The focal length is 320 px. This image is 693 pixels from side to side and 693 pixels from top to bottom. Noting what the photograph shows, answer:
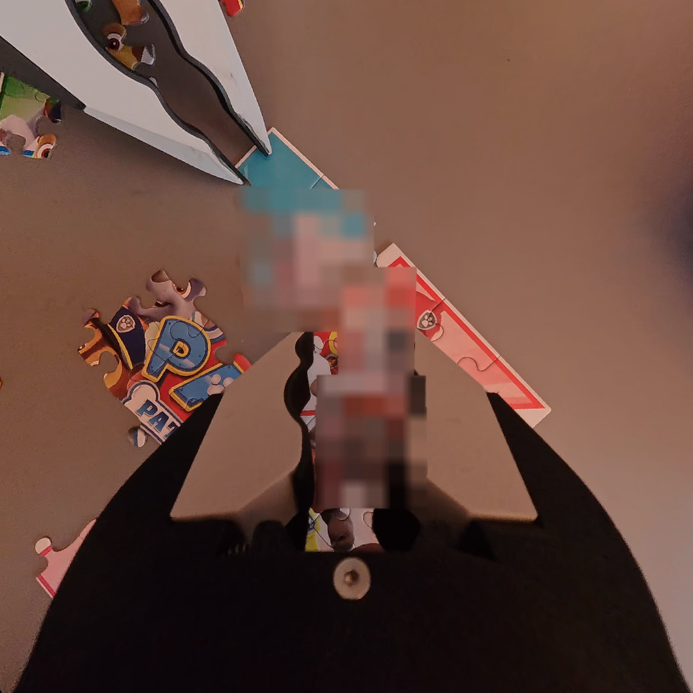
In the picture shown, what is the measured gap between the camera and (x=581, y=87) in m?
0.165

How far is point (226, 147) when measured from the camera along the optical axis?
0.180 m

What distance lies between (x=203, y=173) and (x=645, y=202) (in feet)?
0.754

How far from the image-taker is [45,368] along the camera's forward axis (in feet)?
0.597

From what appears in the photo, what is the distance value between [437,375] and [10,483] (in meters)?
0.238

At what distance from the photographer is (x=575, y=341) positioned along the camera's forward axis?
15.9 cm

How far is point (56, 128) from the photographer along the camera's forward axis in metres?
0.188

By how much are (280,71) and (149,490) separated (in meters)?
0.211

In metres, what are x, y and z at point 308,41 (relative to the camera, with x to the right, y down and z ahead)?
(-0.020, -0.163, 0.179)

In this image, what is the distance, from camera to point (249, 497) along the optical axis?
6.4cm

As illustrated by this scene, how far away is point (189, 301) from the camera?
0.177 metres

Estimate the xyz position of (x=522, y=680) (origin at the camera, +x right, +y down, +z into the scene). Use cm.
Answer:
(2.2, 4.2, 3.8)

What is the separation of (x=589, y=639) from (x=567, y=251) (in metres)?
0.169

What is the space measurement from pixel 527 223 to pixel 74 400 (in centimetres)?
26.0

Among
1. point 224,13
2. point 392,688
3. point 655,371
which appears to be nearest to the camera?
point 392,688

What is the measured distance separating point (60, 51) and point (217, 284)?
9.5cm

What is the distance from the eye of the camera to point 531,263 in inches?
6.40

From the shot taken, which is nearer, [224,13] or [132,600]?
[132,600]

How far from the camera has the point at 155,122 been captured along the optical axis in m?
0.139

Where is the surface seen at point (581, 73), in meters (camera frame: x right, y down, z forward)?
(0.120, -0.139, 0.165)

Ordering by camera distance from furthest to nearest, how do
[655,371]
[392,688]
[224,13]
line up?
[224,13]
[655,371]
[392,688]

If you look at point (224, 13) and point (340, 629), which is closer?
point (340, 629)

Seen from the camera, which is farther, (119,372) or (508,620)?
(119,372)
